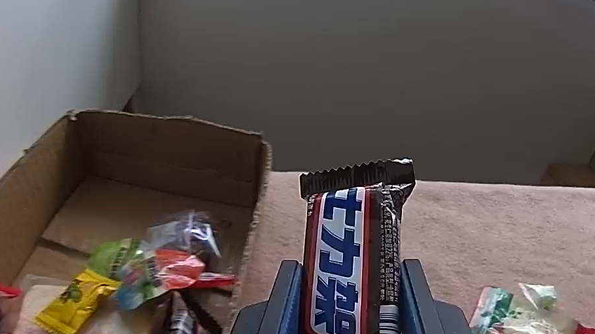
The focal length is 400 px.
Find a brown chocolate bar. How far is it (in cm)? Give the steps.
Pixel: (355, 276)
Endpoints: (304, 270), (398, 272)
Size in the image = √((398 − 304)² + (272 − 270)²) = 94 px
Real size ≈ 2.5 cm
Depth = focal length × real size / size in the image = 400 × 2.5 / 94 = 10.6 cm
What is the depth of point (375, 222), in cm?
11.1
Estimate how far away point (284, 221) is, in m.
0.290
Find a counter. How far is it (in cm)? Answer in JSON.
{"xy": [555, 256], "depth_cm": 30.9}
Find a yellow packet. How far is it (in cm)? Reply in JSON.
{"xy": [71, 299], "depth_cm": 15.3}
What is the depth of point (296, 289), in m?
0.101
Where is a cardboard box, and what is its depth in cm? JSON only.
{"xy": [97, 191], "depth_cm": 26.5}
